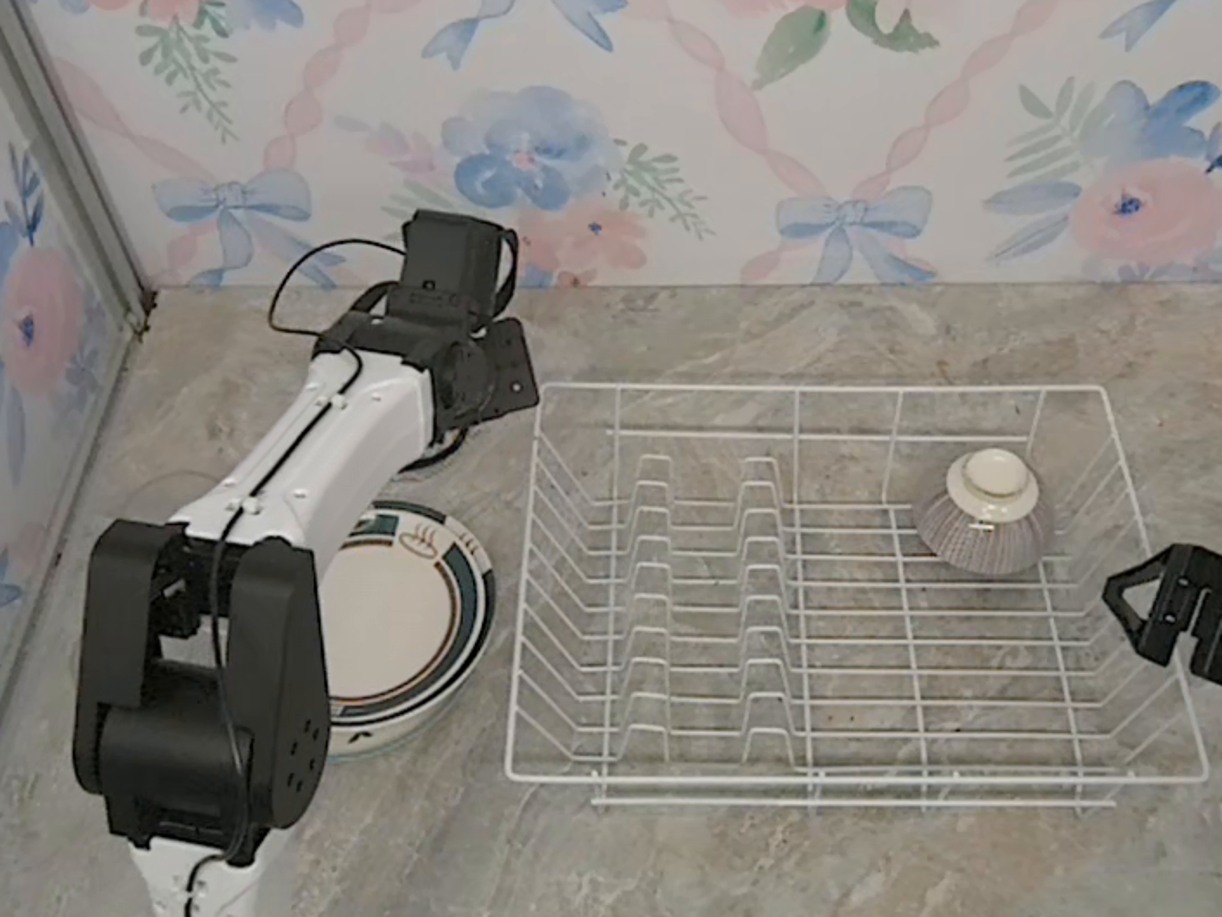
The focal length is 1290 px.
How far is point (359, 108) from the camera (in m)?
1.10
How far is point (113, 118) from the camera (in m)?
1.11
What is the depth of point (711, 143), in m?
1.13
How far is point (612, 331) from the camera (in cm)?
120.2
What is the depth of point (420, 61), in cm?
106.5
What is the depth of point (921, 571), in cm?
103.5
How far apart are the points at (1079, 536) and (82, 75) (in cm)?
90.5
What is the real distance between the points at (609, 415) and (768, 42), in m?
0.34
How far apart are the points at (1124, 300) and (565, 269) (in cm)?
53.1
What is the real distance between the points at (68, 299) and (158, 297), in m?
0.09
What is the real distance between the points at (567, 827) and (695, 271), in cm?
54.9
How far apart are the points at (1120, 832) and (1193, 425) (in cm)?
39.2
